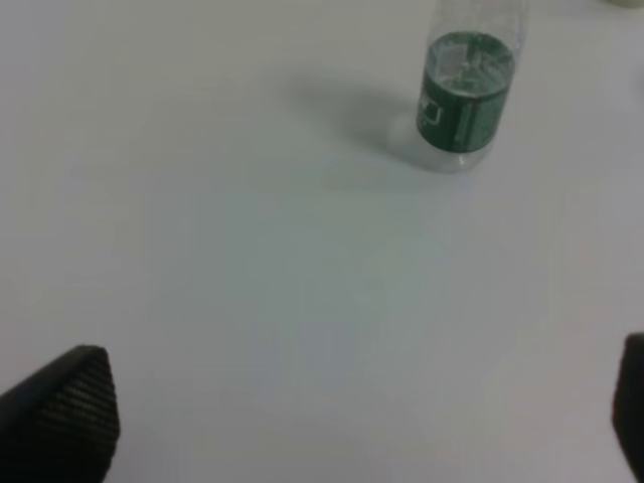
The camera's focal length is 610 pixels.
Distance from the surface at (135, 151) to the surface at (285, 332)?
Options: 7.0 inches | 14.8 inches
7.0 inches
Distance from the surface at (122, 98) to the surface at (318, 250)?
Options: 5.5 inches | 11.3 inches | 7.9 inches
7.9 inches
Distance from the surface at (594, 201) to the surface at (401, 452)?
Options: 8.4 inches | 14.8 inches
8.4 inches
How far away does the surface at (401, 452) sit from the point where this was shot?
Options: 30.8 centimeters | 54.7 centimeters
30.8 centimeters
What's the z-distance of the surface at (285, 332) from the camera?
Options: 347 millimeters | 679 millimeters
347 millimeters
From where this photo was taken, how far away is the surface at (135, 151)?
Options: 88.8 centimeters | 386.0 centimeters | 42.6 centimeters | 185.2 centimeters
42.6 centimeters
